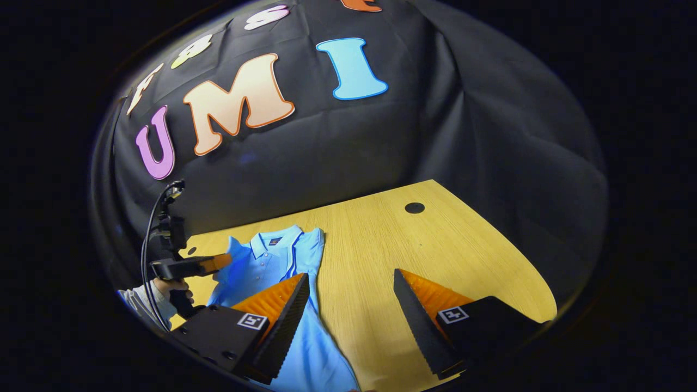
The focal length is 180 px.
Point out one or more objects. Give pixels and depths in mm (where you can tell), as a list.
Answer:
- sleeve [231,253]
- shirt [272,262]: 367 mm

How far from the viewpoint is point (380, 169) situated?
54.4cm

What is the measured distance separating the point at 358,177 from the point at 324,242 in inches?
10.01

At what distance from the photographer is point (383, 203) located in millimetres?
503

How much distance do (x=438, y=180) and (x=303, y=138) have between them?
51.4 centimetres

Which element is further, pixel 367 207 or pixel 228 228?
pixel 228 228

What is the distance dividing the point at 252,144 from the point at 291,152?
12.4 cm

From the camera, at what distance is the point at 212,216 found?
522mm

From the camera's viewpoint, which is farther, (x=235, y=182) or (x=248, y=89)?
(x=235, y=182)

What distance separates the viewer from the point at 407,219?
417mm

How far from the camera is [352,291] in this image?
273 mm

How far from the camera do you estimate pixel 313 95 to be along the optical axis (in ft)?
1.317

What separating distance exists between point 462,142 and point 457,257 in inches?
20.91

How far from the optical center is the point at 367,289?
10.56 inches

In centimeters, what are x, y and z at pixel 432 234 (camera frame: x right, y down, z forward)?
(18.7, 8.7, 35.2)

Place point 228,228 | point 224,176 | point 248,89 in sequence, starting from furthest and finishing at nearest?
point 228,228, point 224,176, point 248,89

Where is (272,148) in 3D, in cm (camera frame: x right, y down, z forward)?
(-22.2, -17.2, 45.2)

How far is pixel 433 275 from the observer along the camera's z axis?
26.1 centimetres
